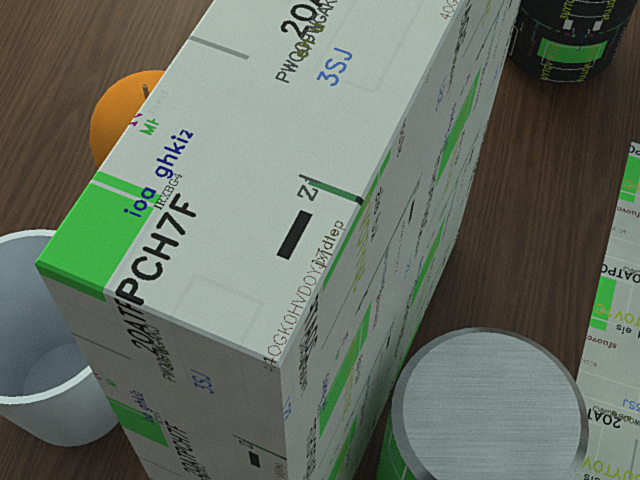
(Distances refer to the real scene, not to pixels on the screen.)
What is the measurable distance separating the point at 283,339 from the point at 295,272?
0.01 metres

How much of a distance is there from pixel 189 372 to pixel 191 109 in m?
0.06

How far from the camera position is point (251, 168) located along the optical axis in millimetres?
197

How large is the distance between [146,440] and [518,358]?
0.15 m

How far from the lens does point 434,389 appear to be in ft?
1.16

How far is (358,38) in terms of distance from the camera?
21.5 centimetres

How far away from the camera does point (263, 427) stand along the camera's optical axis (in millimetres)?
212

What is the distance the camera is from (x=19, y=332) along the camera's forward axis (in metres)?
0.45

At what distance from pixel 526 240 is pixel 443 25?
311 mm

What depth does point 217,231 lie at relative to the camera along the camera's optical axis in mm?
189

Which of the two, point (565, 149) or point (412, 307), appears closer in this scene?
point (412, 307)

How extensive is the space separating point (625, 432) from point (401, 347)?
0.408 feet

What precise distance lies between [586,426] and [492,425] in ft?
0.12

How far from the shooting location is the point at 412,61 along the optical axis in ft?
0.69

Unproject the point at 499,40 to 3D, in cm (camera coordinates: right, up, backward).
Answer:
(6.4, 7.1, -33.4)

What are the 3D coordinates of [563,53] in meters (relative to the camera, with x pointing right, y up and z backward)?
(0.140, 0.107, -0.537)

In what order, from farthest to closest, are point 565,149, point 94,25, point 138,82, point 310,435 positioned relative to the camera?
point 94,25 → point 565,149 → point 138,82 → point 310,435

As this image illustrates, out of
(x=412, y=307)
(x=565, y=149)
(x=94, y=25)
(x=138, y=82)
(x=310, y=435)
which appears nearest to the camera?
(x=310, y=435)

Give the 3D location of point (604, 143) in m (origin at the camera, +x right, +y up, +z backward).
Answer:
(0.166, 0.056, -0.545)

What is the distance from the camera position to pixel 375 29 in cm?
21.6

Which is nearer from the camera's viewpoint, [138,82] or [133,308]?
[133,308]

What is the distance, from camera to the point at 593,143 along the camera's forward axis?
21.46 inches

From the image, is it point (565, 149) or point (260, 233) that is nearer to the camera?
point (260, 233)
